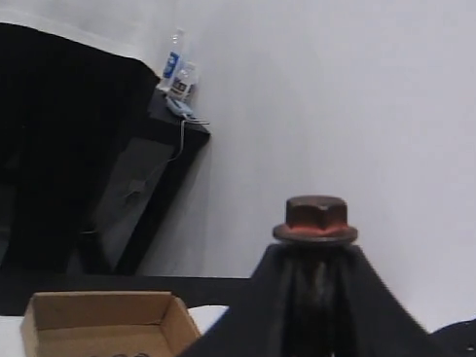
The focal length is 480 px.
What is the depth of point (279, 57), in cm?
126.3
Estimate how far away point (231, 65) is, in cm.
145.4
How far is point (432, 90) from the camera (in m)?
0.888
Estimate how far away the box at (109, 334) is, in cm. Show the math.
Real size ~ 16.8 cm
Opposite edges: (26, 351), (192, 319)
Size in pixels = sqrt((192 - 26)**2 + (351 - 319)**2) = 169 px
Distance = focal length * real size / size in pixels = 480 * 16.8 / 169 = 47.7 cm
